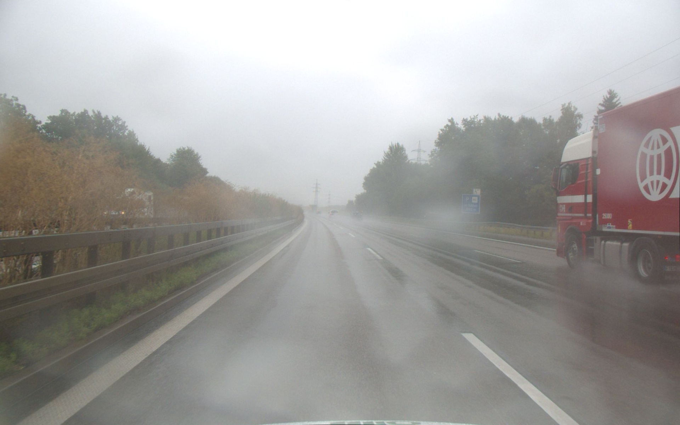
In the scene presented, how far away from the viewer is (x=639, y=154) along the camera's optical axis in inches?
518

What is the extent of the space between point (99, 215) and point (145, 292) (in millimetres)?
1457

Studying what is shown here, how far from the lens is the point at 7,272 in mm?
7956

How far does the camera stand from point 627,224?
530 inches

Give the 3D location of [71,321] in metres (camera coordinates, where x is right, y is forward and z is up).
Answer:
(-3.24, 6.78, -1.27)

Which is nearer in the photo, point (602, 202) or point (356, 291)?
point (356, 291)

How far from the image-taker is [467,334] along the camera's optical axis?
7.12 metres

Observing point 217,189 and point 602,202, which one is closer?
point 602,202

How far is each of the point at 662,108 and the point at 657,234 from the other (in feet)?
8.46

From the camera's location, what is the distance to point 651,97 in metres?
12.7

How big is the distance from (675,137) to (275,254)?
13.1 m

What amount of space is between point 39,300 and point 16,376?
3.63ft

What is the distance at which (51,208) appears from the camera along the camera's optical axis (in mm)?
7746

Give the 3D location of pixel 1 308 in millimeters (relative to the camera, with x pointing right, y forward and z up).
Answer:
(-3176, 5278, -874)

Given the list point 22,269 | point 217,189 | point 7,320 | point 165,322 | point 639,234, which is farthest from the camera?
point 217,189

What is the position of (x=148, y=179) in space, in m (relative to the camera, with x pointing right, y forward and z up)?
(-3.99, 11.56, 0.57)

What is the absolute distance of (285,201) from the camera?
44610mm

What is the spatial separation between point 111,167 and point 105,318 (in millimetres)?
4231

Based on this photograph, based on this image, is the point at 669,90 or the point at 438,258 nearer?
the point at 669,90

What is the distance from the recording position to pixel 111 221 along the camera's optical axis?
33.2 feet

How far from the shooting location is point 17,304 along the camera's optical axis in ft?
18.1

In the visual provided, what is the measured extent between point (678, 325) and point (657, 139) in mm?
3819

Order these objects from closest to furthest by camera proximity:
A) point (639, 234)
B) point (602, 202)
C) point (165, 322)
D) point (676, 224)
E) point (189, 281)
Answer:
point (165, 322)
point (189, 281)
point (676, 224)
point (639, 234)
point (602, 202)
